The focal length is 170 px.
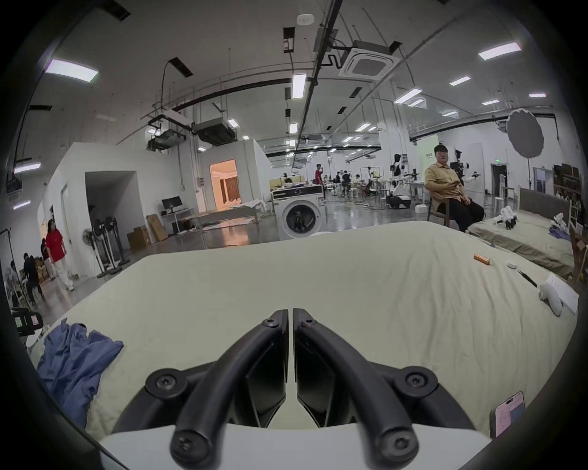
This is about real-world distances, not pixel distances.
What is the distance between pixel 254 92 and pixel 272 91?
77.7 cm

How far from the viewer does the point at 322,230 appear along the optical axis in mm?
2108

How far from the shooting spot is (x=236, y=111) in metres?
6.840

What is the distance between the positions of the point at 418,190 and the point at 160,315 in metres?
7.353

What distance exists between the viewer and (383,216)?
3.732 m

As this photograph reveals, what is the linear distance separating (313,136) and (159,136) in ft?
21.655

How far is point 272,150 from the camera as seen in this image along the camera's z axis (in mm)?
8058

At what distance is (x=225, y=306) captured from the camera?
430mm

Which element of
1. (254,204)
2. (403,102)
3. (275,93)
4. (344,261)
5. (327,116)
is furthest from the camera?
(327,116)

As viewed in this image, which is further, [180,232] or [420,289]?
[180,232]

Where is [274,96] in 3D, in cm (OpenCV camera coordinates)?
(-88.9, -626.7, 621.3)

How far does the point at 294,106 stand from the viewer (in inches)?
287.30

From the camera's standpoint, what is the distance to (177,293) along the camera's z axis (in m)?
0.503

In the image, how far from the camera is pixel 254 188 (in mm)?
6653

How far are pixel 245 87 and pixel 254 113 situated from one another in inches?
186.02

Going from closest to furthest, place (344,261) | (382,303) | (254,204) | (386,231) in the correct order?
(382,303) < (344,261) < (386,231) < (254,204)

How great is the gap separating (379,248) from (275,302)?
486 millimetres

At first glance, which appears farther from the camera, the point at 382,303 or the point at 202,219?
the point at 202,219

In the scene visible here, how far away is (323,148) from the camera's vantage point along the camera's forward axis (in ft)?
23.887

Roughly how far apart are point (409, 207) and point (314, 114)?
673.2 centimetres

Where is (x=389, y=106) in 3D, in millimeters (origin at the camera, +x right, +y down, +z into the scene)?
(3910, -5313, 5169)

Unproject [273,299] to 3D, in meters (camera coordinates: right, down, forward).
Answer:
(-0.055, 0.174, 0.450)

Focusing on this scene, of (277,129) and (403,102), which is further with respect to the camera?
(277,129)
